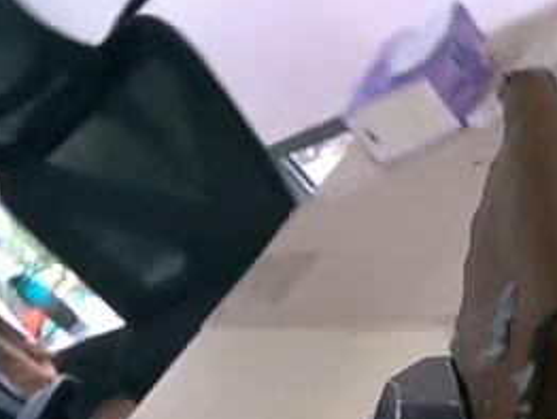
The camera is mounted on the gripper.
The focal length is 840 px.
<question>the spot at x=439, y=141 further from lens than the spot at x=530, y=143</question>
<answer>yes</answer>
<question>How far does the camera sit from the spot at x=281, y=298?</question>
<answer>Measured from the camera, the spot at x=281, y=298 is 67.4 centimetres away.</answer>
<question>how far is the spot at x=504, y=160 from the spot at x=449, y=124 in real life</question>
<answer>Between the spot at x=449, y=124 and the spot at x=504, y=160, the distance is 60.1 centimetres.</answer>
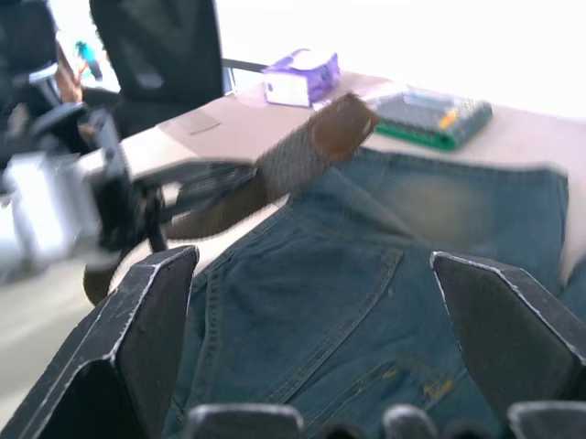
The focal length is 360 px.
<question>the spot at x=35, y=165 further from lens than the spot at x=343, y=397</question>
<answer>no</answer>
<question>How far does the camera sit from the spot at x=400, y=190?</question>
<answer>Measured from the camera, the spot at x=400, y=190 is 39.5 centimetres away.</answer>
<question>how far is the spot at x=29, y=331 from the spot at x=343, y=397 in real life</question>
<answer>Between the spot at x=343, y=397 and the spot at x=29, y=331, the distance is 28.9 centimetres.</answer>
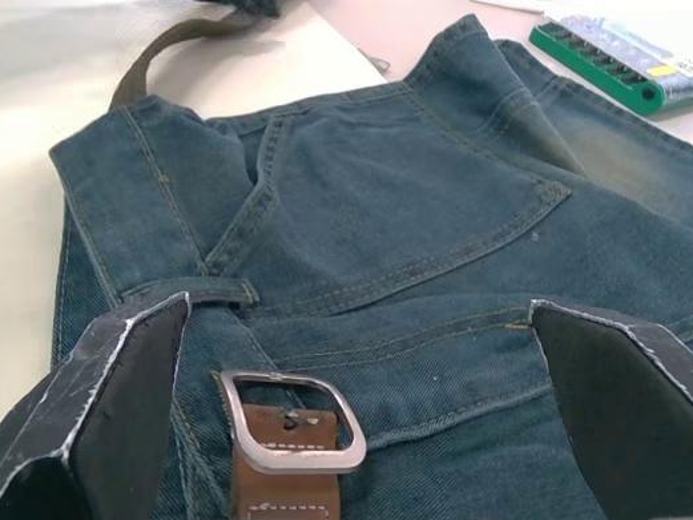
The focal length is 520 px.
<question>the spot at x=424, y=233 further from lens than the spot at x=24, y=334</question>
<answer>yes</answer>
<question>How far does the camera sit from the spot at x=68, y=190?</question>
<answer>Measured from the camera, the spot at x=68, y=190 is 21.3 centimetres away.</answer>
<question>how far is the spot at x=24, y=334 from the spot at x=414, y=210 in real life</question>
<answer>Between the spot at x=414, y=210 and the spot at x=24, y=334, the distance is 18.5 centimetres.</answer>
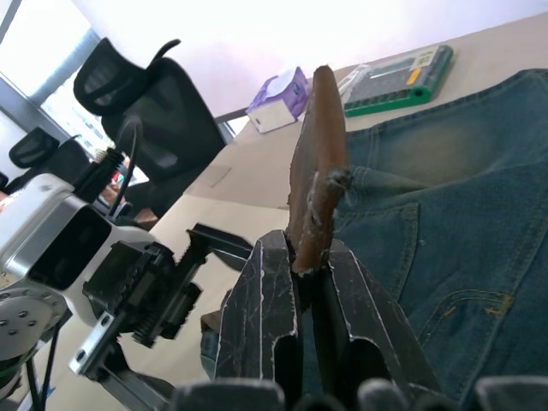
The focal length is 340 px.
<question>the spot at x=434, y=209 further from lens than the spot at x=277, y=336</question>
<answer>yes</answer>
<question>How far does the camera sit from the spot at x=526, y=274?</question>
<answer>Measured from the camera, the spot at x=526, y=274 is 22.1 centimetres away.</answer>
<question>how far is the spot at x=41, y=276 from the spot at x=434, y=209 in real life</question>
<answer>Between the spot at x=434, y=209 and the spot at x=41, y=276, the distance is 29.1 centimetres.</answer>
